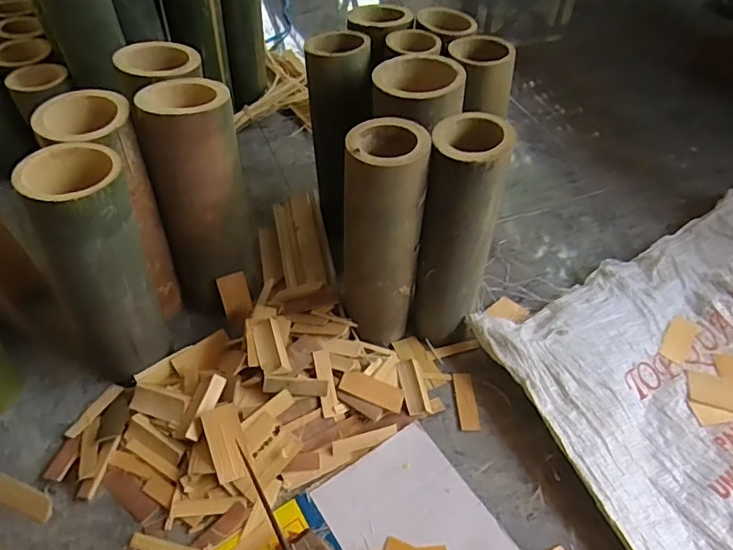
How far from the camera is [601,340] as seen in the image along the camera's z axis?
66.7 cm

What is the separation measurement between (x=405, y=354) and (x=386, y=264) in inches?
5.91

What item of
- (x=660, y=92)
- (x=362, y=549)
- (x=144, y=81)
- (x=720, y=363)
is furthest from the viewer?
(x=660, y=92)

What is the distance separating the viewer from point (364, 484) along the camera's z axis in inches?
21.71

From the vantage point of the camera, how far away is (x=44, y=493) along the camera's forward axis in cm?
53.9

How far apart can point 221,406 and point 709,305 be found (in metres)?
0.646

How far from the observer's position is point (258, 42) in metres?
0.952

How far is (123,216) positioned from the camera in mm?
482

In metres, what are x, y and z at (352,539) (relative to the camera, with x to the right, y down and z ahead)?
(-0.014, 0.257, 0.519)

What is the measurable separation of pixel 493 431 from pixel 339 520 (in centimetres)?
19.6

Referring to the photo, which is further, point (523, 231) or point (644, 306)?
point (523, 231)

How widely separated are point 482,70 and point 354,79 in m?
0.152

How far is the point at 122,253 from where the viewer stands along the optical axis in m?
0.502

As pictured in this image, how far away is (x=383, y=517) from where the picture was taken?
20.90 inches

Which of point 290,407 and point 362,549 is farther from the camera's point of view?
point 290,407

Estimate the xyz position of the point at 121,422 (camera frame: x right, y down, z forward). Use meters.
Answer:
(-0.270, 0.163, 0.587)

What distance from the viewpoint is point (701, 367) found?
66.3 cm

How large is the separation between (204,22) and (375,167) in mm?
565

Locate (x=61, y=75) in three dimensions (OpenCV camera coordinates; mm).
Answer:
(-472, -308, 825)

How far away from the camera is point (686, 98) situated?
118.5cm

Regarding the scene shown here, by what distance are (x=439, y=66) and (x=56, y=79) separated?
60.3 cm

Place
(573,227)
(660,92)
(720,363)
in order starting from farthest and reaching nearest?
1. (660,92)
2. (573,227)
3. (720,363)
